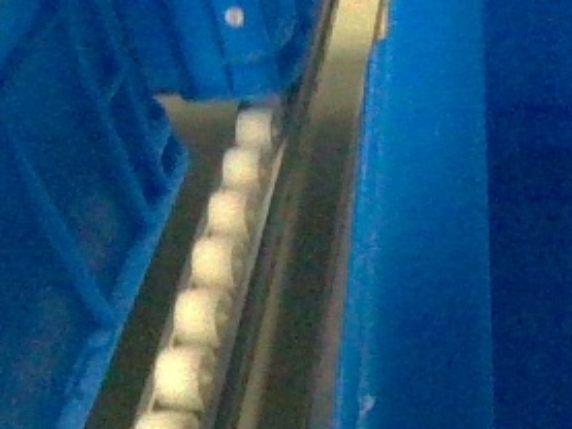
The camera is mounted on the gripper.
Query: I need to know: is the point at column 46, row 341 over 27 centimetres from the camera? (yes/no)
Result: yes
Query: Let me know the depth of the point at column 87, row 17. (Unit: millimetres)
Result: The camera is 379 millimetres from the point at column 87, row 17.
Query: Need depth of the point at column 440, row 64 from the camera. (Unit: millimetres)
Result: Somewhere near 125 millimetres.
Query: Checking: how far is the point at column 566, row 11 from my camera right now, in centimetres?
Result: Its depth is about 26.8 centimetres.
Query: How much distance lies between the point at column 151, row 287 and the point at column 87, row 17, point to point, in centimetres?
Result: My estimate is 15.2 centimetres.
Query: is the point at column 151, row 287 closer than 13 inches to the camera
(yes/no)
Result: no
